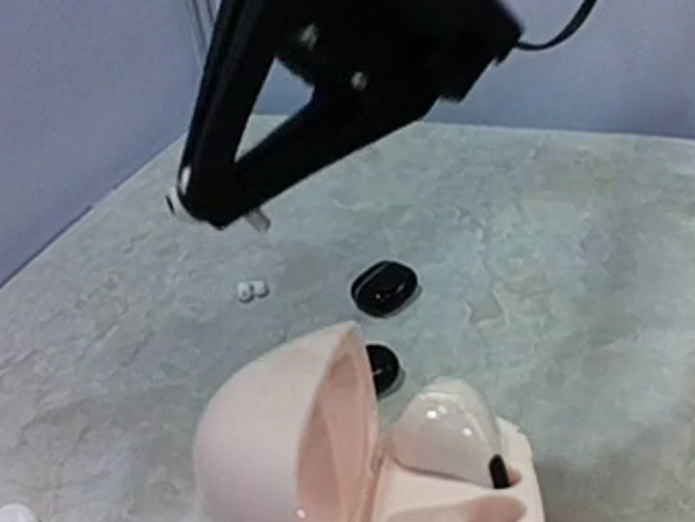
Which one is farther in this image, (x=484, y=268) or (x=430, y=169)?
(x=430, y=169)

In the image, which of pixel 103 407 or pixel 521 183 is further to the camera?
pixel 521 183

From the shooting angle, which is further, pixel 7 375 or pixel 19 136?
pixel 19 136

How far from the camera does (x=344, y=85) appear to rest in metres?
0.203

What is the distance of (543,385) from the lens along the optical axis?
0.481 metres

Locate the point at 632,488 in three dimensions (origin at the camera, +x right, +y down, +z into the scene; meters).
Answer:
(0.172, 0.144, 0.394)

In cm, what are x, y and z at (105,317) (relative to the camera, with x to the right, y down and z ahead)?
(-22.9, 5.5, 63.9)

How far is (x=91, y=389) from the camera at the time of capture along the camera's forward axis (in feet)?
1.841

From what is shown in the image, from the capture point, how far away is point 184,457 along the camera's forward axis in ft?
1.596

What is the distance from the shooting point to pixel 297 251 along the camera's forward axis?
2.222ft

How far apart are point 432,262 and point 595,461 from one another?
0.838ft

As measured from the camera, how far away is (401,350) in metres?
0.540

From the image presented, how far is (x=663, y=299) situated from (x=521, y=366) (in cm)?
13.8

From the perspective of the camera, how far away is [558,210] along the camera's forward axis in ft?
2.154

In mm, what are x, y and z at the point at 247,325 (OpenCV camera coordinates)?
(-85, 55, 595)

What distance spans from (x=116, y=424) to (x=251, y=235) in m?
0.259

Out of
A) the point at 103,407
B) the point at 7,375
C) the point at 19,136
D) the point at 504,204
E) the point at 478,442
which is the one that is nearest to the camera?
the point at 478,442

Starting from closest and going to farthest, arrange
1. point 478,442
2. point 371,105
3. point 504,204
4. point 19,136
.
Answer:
point 478,442
point 371,105
point 504,204
point 19,136

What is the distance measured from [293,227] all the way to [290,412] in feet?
2.096

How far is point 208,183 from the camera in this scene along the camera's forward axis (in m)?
0.206

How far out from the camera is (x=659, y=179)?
66.5cm

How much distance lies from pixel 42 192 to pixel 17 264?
0.292 ft

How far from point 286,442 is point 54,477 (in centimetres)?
48.6
